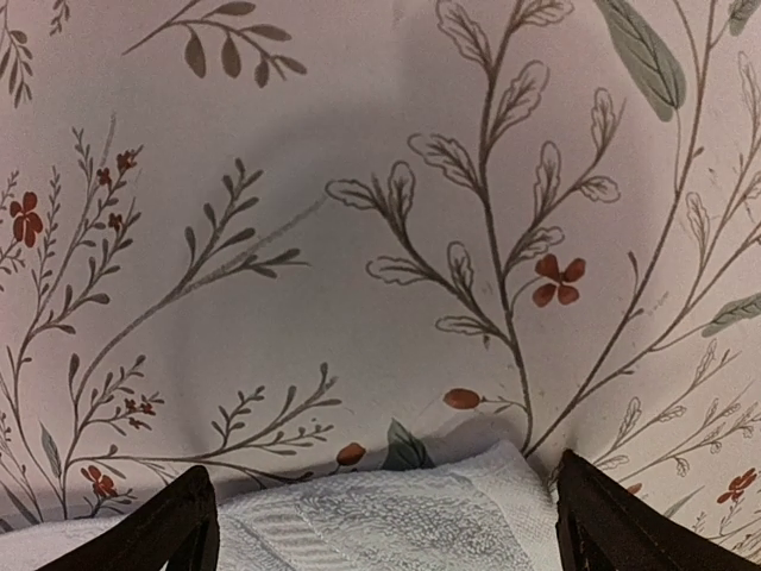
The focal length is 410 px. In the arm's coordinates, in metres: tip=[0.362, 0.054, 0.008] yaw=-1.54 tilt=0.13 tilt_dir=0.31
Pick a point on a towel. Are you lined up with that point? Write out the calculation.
Towel: at (482, 514)
Where the gripper would land: (387, 490)
Gap right in the image ≈ 0.026 m
Gap up in the image ≈ -0.011 m
Image right, in the arm's axes = (cos(yaw), sin(yaw)) = (cos(-1.54), sin(-1.54)) = (0.031, -1.000)
Image up, in the arm's axes = (-sin(yaw), cos(yaw)) = (1.000, 0.031)
Move = gap right × image right + gap up × image up = 0.026 × (0.031, -1.000) + (-0.011) × (1.000, 0.031) = (-0.010, -0.026) m
New position = tip + move = (0.362, 0.054) + (-0.010, -0.026) = (0.352, 0.028) m
Distance to move = √((-0.010)² + (-0.026)²) = 0.028 m
Lined up (within 0.02 m)? 0.028 ≥ 0.02, so no
